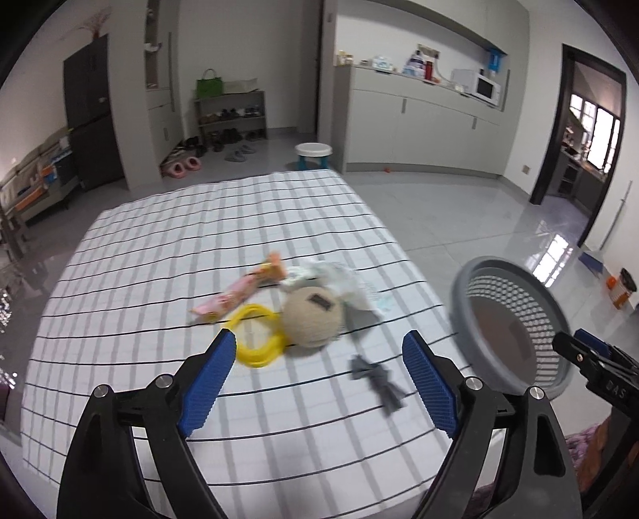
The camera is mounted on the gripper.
The 3D distance between the shoe rack at (x=232, y=116) and the small grey scrap at (x=380, y=381) comes to 2913 millimetres.
Comparing how far the small white stool at (x=314, y=154) and the beige ball at (x=314, y=317) are from the camera, the nearer is the beige ball.
The image puts pixel (x=141, y=98) at a depth of 1148 millimetres.
From the viewpoint of this photo, the shoe rack at (x=232, y=116) is 2250 millimetres away.
The estimated depth of pixel (x=278, y=93) from the camera is 2363 millimetres.
The front-to-back separation from the small grey scrap at (x=380, y=381) back to the checked tablecloth at (x=160, y=248) is 144 millimetres.
The estimated distance from the checked tablecloth at (x=160, y=248) to the small white stool at (x=314, y=154) is 1405 millimetres.
Looking through the camera, the pink wrapper at (x=232, y=298) is about 272 millimetres away.
